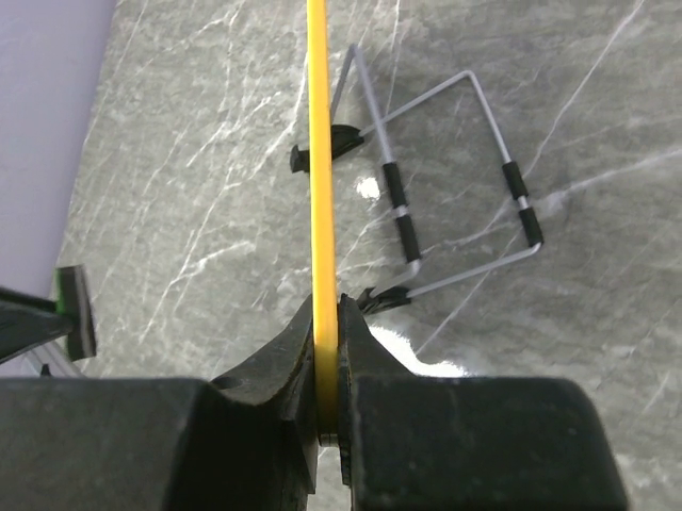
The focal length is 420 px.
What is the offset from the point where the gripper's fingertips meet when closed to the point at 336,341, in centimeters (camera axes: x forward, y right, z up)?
(-4.5, 0.2, -0.3)

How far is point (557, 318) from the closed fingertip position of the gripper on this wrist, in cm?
19.6

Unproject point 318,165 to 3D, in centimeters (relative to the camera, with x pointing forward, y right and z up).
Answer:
(11.6, -0.9, 2.4)

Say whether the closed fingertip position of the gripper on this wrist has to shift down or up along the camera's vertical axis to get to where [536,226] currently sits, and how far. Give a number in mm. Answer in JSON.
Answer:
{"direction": "up", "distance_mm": 37}

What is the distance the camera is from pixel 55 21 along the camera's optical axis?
2.126 feet

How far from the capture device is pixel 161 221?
552mm

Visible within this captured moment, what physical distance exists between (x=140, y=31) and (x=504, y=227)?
2.031ft

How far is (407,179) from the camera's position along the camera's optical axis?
0.350 meters

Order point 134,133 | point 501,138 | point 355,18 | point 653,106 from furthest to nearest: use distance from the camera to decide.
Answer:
point 134,133 → point 355,18 → point 501,138 → point 653,106

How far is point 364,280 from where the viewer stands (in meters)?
0.366

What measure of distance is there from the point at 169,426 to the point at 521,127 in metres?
0.320

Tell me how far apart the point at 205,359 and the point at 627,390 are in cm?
40.9

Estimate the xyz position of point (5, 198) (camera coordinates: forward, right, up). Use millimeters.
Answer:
(671, -557, 89)

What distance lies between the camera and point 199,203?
0.507m

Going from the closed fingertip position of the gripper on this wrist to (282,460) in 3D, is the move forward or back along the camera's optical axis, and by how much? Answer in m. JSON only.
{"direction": "back", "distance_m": 0.088}

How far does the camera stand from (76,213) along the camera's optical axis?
0.702 metres

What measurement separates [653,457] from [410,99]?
30.2 cm

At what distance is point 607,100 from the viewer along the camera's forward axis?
0.271 m

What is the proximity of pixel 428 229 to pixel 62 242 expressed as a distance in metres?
0.712

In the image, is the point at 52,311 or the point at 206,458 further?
the point at 52,311

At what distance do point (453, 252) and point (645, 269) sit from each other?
0.403 ft

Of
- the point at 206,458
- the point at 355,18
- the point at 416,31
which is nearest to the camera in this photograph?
the point at 206,458

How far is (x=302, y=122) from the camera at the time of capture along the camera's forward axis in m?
0.422

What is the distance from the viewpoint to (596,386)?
0.263 metres

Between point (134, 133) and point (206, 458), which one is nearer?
point (206, 458)

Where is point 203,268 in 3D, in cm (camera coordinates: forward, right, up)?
(49.6, -17.4, -1.8)

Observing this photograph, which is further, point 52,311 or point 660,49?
point 52,311
